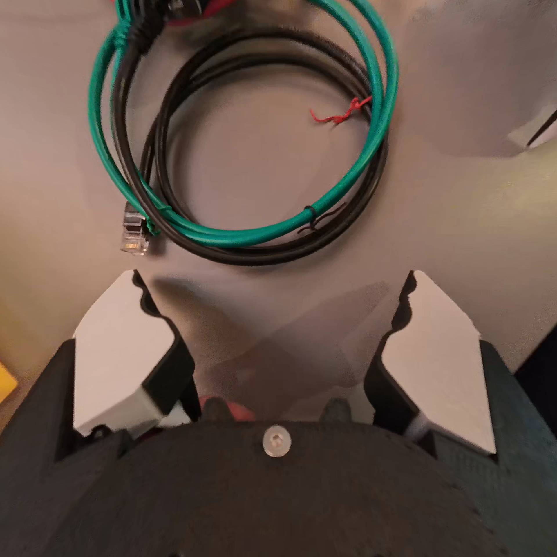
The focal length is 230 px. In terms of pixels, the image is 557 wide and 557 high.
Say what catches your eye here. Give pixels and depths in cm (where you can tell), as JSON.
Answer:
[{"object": "table", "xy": [45, 150], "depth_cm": 14.5}, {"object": "green cable", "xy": [96, 99]}]

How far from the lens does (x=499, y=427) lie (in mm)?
55

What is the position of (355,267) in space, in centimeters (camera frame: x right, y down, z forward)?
(4.7, -0.7, 14.1)

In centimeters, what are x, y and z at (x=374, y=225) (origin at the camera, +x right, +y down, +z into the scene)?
(5.8, -3.2, 14.2)

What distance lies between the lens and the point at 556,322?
0.139 meters

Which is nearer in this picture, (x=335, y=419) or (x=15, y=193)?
(x=335, y=419)

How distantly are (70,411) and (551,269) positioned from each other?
23.4 centimetres

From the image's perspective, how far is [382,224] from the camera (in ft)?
0.468

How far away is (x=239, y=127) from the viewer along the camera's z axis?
0.478 feet

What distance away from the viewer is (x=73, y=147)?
0.476 feet

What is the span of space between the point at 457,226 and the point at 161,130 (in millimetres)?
183

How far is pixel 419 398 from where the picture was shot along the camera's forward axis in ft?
0.198

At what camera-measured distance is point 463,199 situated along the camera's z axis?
14.3 cm

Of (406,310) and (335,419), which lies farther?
(406,310)

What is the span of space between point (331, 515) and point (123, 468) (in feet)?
0.130

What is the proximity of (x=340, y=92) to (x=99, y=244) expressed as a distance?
0.577 feet

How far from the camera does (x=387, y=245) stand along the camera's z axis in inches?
5.58

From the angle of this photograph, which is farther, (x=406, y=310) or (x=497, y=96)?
(x=497, y=96)
